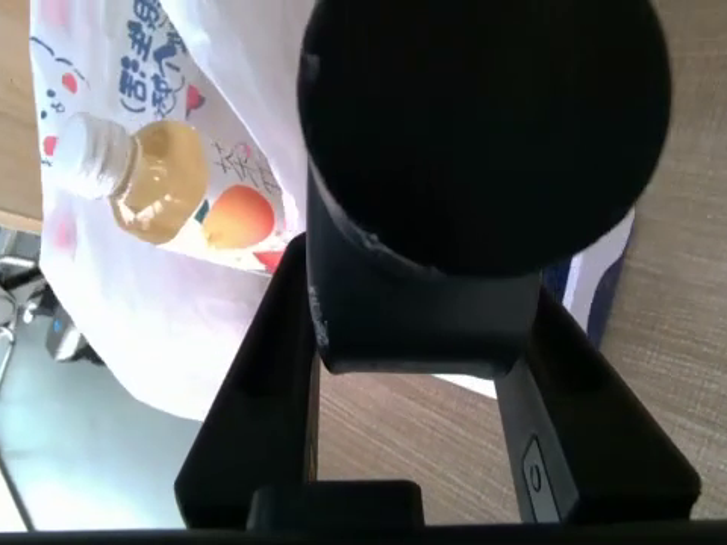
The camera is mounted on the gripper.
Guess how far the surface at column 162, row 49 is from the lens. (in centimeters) roughly 33.0 cm
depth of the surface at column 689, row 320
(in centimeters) roughly 22.2 cm
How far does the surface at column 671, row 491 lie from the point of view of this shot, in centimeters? roughly 6.8 cm
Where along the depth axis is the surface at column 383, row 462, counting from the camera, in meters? roughly 0.299 m
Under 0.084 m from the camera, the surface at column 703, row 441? nope
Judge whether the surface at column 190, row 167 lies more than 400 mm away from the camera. nope
